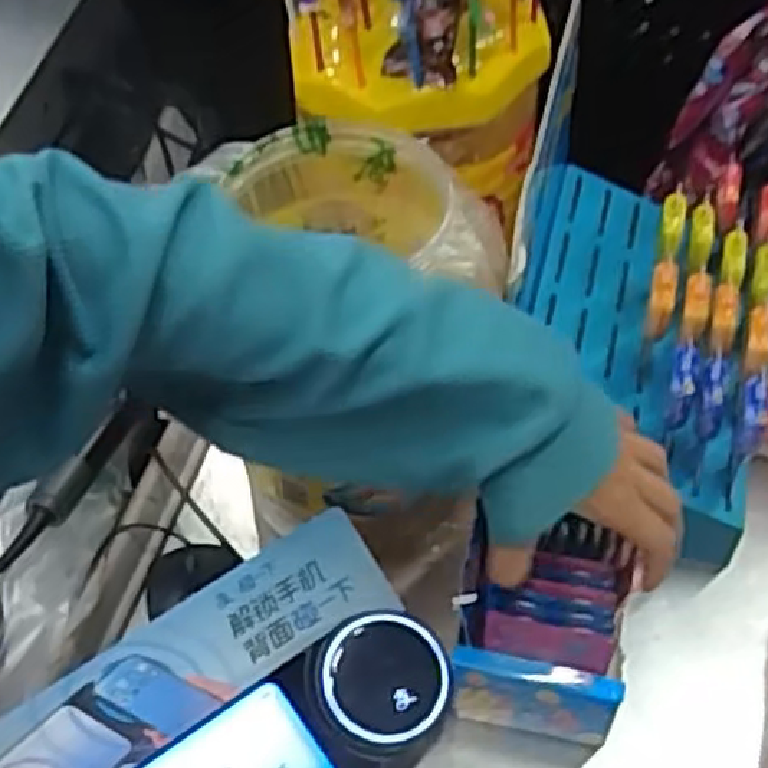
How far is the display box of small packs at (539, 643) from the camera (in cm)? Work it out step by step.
Endpoints: (569, 516), (568, 742)
Actual span ~ 12.3 cm
Span in pixels = sqrt((569 - 568)**2 + (742 - 516)**2) = 226 px
Focal length ~ 1010 px
Depth = focal length * actual span / span in pixels = 1010 * 12.3 / 226 = 55.0 cm
